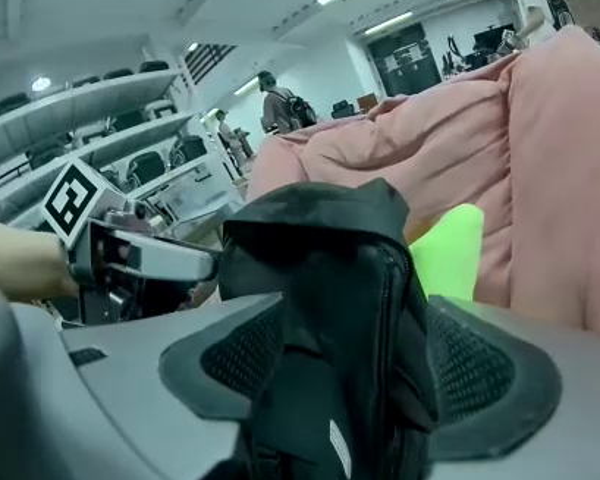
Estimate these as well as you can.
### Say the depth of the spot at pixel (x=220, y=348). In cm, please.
6.7 centimeters, roughly.

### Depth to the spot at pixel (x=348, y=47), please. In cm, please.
Close to 333.9 centimeters.

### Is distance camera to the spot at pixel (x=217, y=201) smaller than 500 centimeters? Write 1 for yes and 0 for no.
1

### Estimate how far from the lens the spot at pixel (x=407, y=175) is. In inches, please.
10.7 inches.

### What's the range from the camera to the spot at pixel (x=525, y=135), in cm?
Around 14.5 centimeters.

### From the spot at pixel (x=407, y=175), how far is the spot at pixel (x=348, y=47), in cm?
490.1 centimeters

